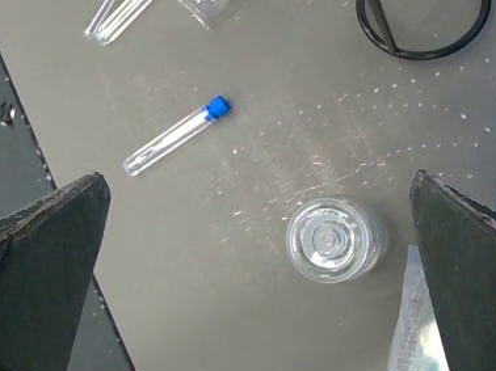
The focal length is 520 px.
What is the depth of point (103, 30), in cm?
39.7
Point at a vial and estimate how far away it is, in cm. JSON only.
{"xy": [335, 241], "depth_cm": 23.3}
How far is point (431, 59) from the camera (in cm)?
32.5
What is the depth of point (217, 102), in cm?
35.0
